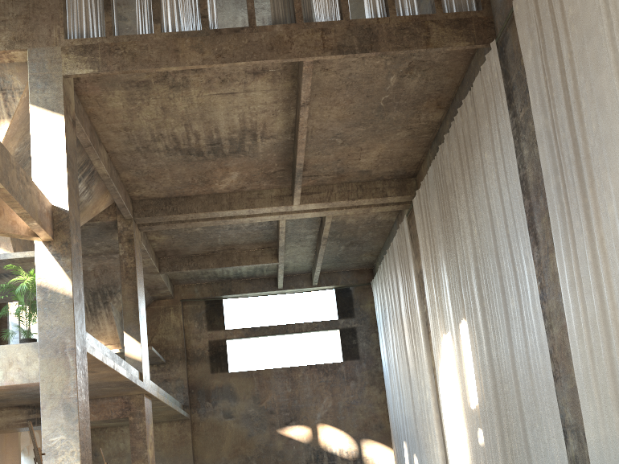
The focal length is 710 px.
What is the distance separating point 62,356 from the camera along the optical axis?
11552mm

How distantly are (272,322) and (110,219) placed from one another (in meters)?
38.6

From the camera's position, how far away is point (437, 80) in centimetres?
1601

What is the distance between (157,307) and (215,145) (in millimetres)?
12597

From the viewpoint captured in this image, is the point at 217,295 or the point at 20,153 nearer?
the point at 20,153

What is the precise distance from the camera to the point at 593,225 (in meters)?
10.1

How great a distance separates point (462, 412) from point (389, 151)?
702cm

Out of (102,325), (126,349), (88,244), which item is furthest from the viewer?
(102,325)

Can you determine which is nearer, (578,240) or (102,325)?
(578,240)

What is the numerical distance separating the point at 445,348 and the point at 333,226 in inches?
296

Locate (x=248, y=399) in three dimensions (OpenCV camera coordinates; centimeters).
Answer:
(-245, 670, 2782)

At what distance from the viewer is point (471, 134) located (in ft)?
49.5

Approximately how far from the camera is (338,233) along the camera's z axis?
24.9 metres

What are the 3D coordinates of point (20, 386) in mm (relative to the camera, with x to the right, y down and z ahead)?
(-5017, 2653, 11930)

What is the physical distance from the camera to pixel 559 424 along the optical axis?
11.3 metres

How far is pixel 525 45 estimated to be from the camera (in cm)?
1214

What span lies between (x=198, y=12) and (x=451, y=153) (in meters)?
6.34

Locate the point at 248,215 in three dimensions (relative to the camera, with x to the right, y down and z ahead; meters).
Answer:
(-1.78, -0.47, 21.04)

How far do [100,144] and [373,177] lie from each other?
770 cm

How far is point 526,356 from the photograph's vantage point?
12445 millimetres

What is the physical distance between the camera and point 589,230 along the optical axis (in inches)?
396

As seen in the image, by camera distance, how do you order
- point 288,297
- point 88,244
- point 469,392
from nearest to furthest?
point 469,392
point 88,244
point 288,297

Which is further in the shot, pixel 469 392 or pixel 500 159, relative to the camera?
pixel 469 392
